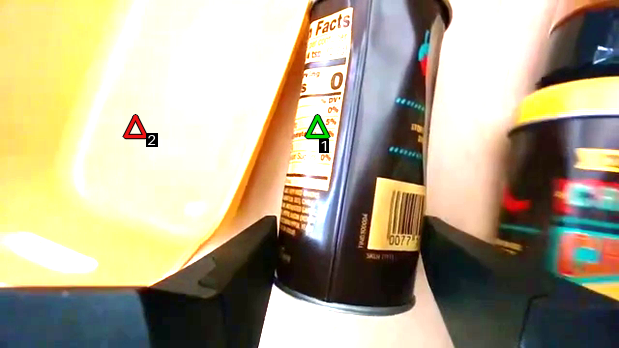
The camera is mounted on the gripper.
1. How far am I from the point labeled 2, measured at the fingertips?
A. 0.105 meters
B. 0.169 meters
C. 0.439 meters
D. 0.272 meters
A.
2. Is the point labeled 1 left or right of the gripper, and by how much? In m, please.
Left by 0.009 meters
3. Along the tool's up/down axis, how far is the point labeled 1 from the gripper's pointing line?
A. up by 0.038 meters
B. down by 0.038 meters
A.
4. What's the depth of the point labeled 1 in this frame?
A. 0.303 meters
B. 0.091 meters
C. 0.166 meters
B.
